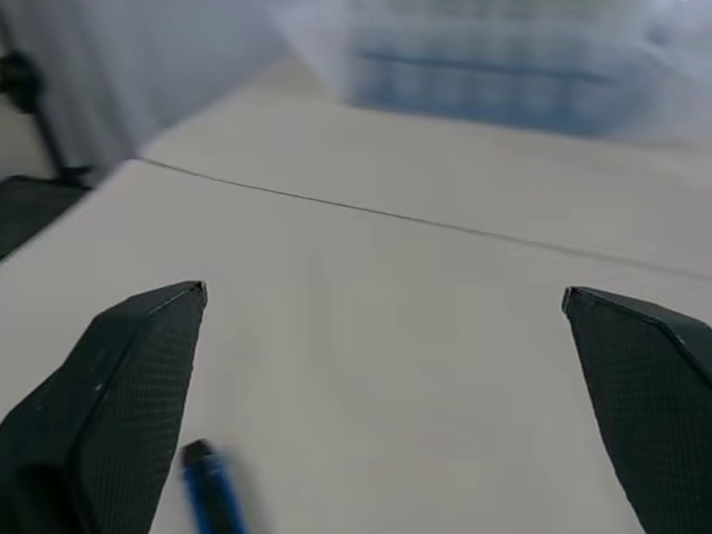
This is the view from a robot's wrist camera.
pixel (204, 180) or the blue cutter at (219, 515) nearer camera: the blue cutter at (219, 515)
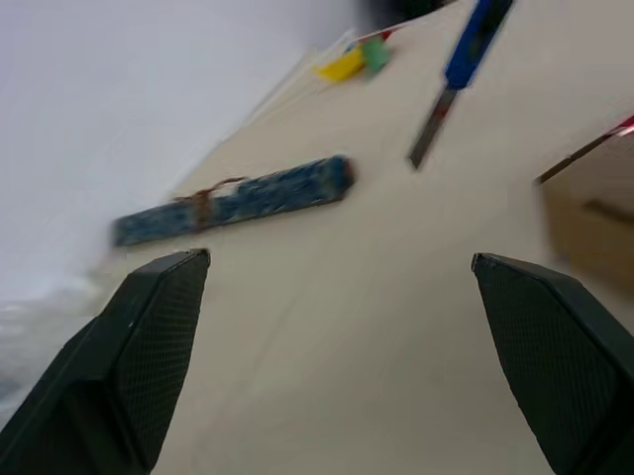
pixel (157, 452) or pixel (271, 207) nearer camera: pixel (157, 452)
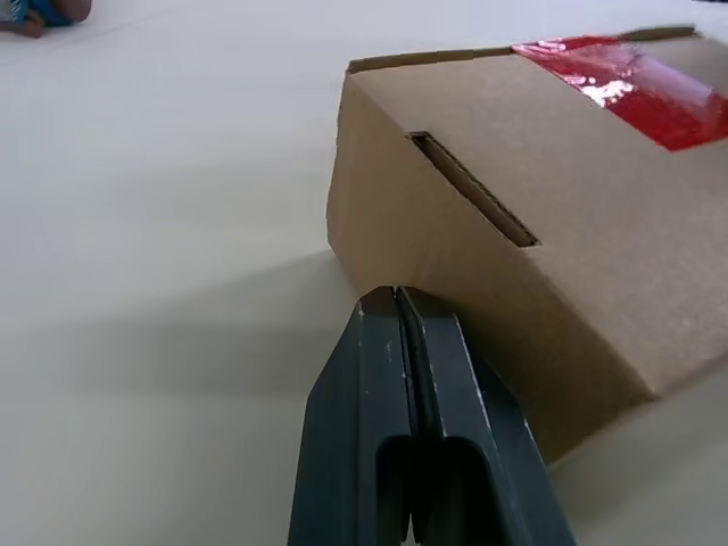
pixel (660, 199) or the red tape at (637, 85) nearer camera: pixel (660, 199)
